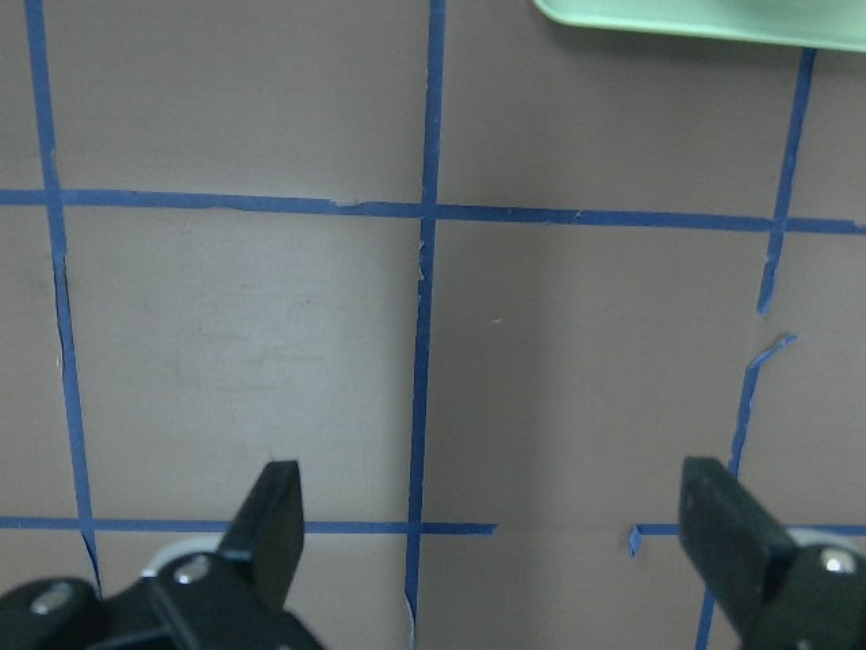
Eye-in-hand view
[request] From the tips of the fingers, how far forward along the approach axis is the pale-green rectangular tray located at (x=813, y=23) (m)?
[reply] The pale-green rectangular tray is 0.284 metres ahead.
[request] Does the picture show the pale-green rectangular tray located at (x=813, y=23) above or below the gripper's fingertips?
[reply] The pale-green rectangular tray located at (x=813, y=23) appears above the gripper's fingertips in the picture.
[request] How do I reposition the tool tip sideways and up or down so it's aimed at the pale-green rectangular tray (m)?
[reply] You'd go 0.215 metres to the right and 0.174 metres up.
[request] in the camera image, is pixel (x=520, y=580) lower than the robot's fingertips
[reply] Yes.
